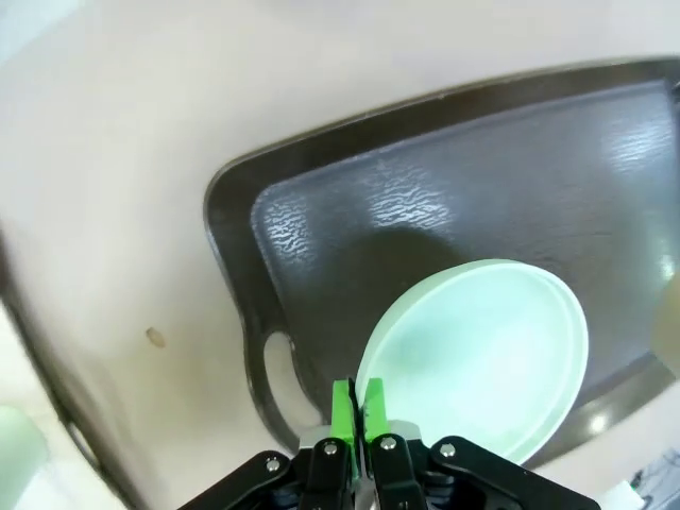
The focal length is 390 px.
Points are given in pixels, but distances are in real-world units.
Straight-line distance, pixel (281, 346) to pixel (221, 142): 127 mm.
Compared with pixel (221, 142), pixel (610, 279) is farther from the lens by 63 mm.
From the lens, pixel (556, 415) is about 167 mm away.
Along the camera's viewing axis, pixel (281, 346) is 235 mm out.
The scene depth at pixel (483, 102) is 216 mm.
